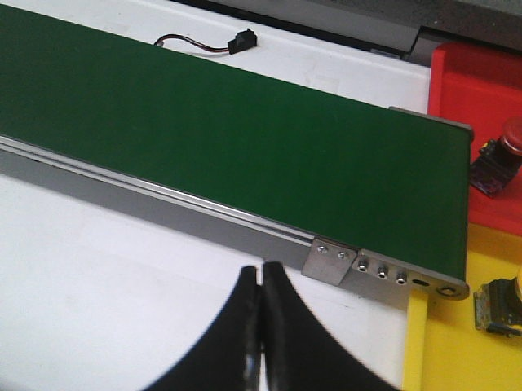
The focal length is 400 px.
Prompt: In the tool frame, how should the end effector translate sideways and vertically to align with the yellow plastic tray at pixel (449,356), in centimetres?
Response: 14.6 centimetres right, 16.7 centimetres down

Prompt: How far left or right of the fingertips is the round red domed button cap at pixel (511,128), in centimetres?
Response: 21.9 centimetres right

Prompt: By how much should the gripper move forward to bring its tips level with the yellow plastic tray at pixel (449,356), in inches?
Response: 6.1 inches

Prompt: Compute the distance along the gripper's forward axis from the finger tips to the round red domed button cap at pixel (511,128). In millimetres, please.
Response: 257 millimetres

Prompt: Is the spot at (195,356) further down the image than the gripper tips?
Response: yes

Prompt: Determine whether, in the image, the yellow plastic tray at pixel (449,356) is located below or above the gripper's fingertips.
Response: below

